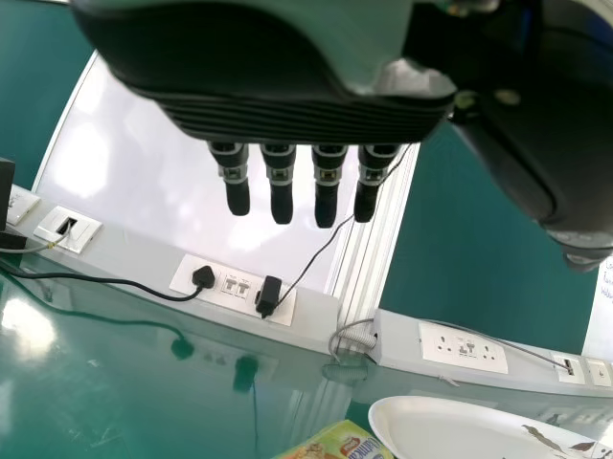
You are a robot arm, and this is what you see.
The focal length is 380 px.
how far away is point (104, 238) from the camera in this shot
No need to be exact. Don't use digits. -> Five hundred ninety-three millimetres
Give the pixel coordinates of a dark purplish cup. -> Not in view
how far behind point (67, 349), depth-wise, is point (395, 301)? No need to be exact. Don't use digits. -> Four hundred twenty-two millimetres
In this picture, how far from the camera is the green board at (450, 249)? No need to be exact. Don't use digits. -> Seven hundred forty-three millimetres
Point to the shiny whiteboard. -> (135, 183)
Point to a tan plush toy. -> Not visible
